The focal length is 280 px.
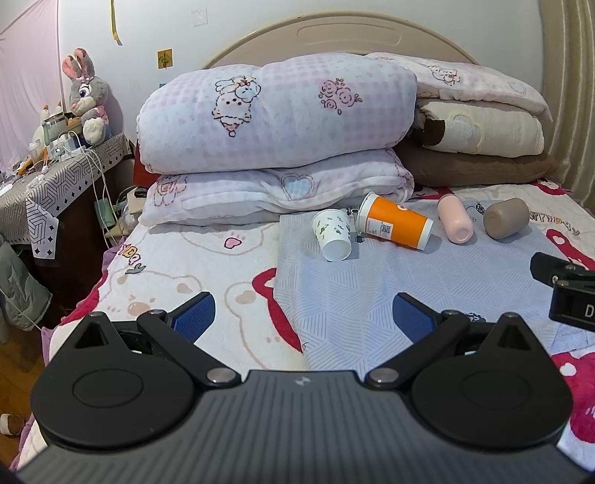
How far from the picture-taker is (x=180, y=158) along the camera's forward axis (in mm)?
531

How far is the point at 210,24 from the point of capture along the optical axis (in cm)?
87.7

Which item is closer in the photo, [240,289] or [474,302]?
[474,302]

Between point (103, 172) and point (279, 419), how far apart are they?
52.25 inches

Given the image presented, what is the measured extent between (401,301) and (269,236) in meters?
0.50

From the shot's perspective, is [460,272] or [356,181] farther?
[356,181]

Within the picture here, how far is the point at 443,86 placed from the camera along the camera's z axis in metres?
0.60

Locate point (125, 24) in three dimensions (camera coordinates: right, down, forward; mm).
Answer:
(-816, -967, 815)

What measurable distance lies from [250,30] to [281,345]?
1128mm

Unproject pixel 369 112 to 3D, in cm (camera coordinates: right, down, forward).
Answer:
(13.9, -24.1, 51.4)

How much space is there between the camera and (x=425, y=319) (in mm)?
103

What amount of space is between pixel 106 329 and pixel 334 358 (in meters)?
0.31

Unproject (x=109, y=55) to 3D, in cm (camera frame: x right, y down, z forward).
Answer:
(-92.0, -85.1, 89.1)

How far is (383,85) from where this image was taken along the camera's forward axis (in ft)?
1.65

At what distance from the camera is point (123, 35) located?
0.85 metres

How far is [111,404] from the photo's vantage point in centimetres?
4.2

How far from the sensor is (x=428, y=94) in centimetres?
62.2

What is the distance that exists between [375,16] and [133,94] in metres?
1.12

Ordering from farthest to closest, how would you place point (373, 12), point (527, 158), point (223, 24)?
point (223, 24) > point (373, 12) > point (527, 158)

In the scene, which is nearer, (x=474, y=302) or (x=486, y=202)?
(x=474, y=302)

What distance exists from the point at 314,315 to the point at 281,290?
8.7cm

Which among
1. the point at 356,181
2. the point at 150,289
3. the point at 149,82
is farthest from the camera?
the point at 149,82

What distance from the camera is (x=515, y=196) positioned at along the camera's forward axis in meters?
0.65
